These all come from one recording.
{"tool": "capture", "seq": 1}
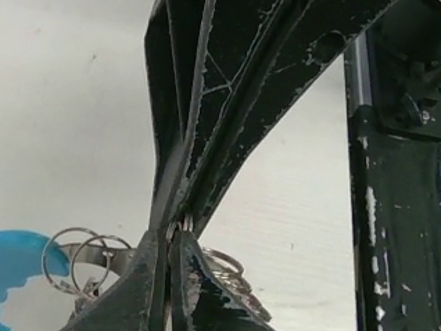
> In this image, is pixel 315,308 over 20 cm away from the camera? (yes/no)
yes
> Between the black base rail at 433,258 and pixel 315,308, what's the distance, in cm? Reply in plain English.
The estimated distance from pixel 315,308 to the black base rail at 433,258 is 9.8 cm.
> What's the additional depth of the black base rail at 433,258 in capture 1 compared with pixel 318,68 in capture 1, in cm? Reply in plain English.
The depth of the black base rail at 433,258 in capture 1 exceeds that of pixel 318,68 in capture 1 by 24.3 cm.
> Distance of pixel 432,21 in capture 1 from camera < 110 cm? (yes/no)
yes
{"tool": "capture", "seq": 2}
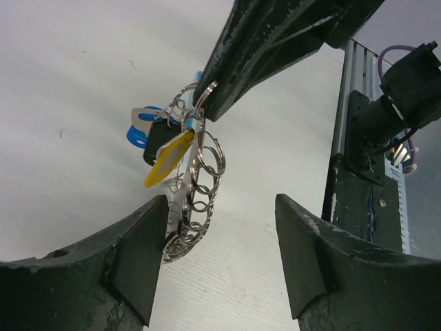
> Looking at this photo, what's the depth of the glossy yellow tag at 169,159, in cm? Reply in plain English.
Seen from the camera, the glossy yellow tag at 169,159 lies at a depth of 13.9 cm.
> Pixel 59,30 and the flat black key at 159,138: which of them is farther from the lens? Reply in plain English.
When pixel 59,30 and the flat black key at 159,138 are compared by camera distance, the farther is pixel 59,30.
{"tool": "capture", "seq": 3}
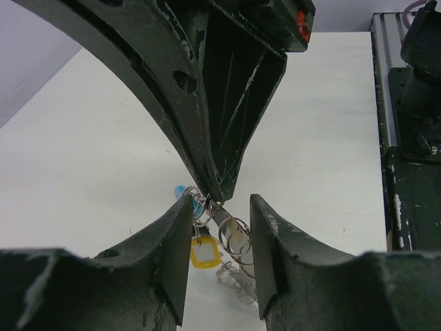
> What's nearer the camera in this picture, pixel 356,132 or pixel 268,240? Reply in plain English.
Comparing pixel 356,132 with pixel 268,240, the nearer to the camera is pixel 268,240.
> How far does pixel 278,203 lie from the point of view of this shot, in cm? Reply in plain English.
From the viewpoint of this photo, pixel 278,203 is 34.5 cm away.
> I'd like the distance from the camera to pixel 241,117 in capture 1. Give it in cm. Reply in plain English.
Pixel 241,117 in capture 1 appears at a camera distance of 14.9 cm.
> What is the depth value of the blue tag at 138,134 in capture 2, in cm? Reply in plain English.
The estimated depth of the blue tag at 138,134 in capture 2 from the camera is 17.3 cm.
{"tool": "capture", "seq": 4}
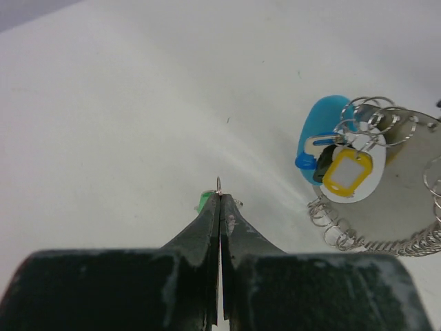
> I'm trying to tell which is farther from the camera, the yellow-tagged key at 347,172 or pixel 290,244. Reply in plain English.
Depth comparison of the yellow-tagged key at 347,172 and pixel 290,244: the farther is pixel 290,244.
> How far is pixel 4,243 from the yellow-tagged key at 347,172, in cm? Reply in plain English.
The yellow-tagged key at 347,172 lies at a distance from pixel 4,243 of about 34.2 cm.
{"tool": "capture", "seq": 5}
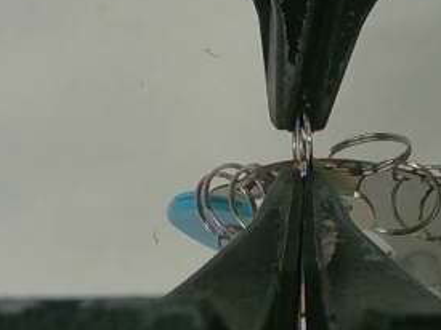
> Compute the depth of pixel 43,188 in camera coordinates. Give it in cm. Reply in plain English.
Along the camera's viewing axis, pixel 43,188 is 46.8 cm out.
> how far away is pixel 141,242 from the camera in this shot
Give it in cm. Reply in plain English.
The estimated depth of pixel 141,242 from the camera is 40.1 cm.
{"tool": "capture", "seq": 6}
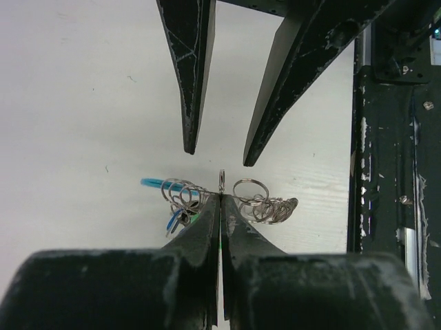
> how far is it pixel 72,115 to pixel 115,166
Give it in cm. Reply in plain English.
A string stretched from pixel 72,115 to pixel 115,166 would measure 10.5 cm.
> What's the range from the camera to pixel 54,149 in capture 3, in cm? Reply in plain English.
The camera sees pixel 54,149 in capture 3 at a depth of 48.0 cm.
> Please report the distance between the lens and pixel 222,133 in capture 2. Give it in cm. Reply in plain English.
The z-distance from the camera to pixel 222,133 in capture 2 is 34.7 cm.
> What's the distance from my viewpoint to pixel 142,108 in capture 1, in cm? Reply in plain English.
The camera depth at pixel 142,108 in capture 1 is 39.9 cm.
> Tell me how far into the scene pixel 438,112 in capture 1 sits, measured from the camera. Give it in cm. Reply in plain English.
The range from the camera to pixel 438,112 in capture 1 is 45.2 cm.
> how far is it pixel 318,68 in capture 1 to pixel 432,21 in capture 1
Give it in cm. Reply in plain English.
Straight-line distance, pixel 318,68 in capture 1 to pixel 432,21 in capture 1: 33.0 cm.
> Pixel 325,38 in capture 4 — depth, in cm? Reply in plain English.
Pixel 325,38 in capture 4 sits 44.2 cm from the camera.
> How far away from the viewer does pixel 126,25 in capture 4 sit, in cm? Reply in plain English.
Pixel 126,25 in capture 4 has a depth from the camera of 46.6 cm.
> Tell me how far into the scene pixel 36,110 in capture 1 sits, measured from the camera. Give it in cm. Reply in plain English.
Relative to the camera, pixel 36,110 in capture 1 sits at a depth of 37.8 cm.
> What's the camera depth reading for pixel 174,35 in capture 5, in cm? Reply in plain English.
From the lens, pixel 174,35 in capture 5 is about 47.2 cm away.
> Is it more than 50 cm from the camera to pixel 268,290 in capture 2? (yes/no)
no
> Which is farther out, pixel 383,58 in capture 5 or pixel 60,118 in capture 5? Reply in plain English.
When pixel 383,58 in capture 5 and pixel 60,118 in capture 5 are compared by camera distance, the farther is pixel 60,118 in capture 5.
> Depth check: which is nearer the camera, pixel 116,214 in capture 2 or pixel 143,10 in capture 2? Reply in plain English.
The nearer to the camera, of pixel 116,214 in capture 2 and pixel 143,10 in capture 2, is pixel 116,214 in capture 2.
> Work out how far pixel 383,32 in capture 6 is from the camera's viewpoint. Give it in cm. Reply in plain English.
The camera is separated from pixel 383,32 in capture 6 by 35.9 cm.
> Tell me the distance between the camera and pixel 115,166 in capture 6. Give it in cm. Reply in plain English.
Relative to the camera, pixel 115,166 in capture 6 sits at a depth of 35.2 cm.
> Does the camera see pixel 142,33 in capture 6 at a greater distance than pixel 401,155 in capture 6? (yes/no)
yes
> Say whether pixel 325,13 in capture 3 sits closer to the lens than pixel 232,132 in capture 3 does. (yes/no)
no
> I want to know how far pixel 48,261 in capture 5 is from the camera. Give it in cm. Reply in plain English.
The camera is separated from pixel 48,261 in capture 5 by 43.4 cm.
